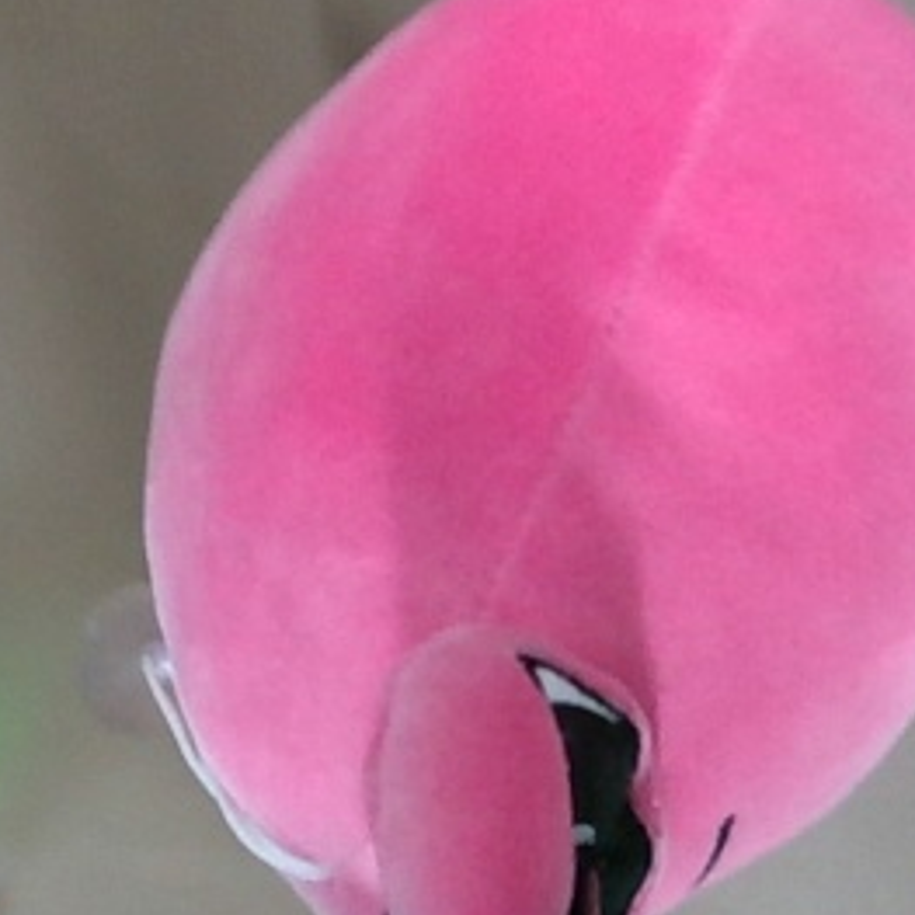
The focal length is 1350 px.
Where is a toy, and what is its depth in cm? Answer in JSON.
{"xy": [607, 374], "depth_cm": 17.2}
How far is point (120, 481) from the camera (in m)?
0.684
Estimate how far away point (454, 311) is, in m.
0.176
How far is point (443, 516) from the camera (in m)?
0.167
